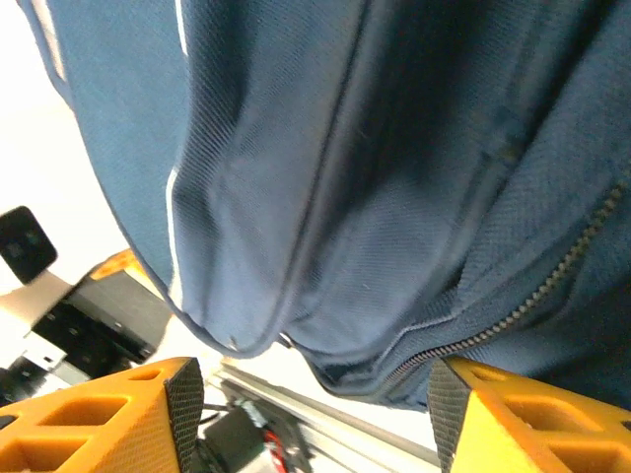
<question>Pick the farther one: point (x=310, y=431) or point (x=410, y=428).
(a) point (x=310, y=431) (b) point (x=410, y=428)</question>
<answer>(a) point (x=310, y=431)</answer>
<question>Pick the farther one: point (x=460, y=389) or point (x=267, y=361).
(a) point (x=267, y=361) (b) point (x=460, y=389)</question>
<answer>(a) point (x=267, y=361)</answer>
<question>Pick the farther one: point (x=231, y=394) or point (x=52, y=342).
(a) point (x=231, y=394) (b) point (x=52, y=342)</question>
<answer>(a) point (x=231, y=394)</answer>
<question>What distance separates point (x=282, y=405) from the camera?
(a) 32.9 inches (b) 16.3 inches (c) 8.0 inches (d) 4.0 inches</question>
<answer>(b) 16.3 inches</answer>
